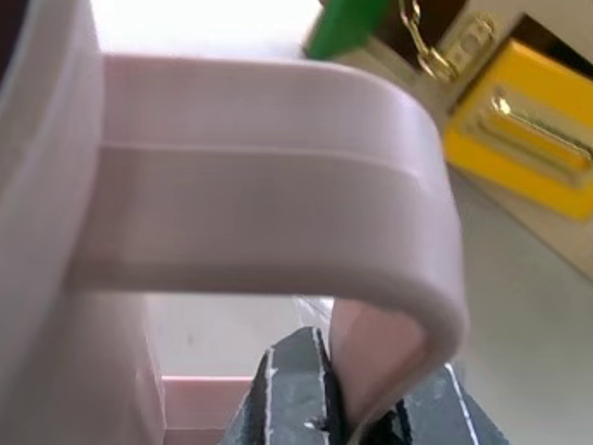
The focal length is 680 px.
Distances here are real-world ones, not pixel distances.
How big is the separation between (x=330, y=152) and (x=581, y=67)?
1.115 ft

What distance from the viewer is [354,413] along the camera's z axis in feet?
0.237

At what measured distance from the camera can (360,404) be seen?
0.234 ft

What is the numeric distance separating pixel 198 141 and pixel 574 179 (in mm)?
354

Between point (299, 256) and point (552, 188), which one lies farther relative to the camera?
point (552, 188)

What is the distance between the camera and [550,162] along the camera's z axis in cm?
36.8

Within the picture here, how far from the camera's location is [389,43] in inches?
15.66

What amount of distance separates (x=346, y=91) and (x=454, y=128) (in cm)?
30.8

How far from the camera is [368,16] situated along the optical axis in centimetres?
38.0

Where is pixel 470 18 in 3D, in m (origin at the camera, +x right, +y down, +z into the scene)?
(0.091, -0.107, 0.370)

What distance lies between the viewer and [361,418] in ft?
0.234

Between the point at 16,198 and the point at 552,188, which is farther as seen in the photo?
the point at 552,188

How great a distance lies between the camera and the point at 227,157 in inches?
2.30

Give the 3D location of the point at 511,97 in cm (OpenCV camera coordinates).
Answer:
(10.6, -6.2, 34.5)

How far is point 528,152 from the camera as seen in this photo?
14.36 inches

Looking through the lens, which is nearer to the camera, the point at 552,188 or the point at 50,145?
the point at 50,145

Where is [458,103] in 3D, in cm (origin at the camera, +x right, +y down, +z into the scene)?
(9.2, -6.7, 39.6)

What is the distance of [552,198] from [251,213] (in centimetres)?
35.8

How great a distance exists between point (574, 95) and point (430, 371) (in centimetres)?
31.3

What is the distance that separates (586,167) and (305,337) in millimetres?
326

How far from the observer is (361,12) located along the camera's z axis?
0.375 metres
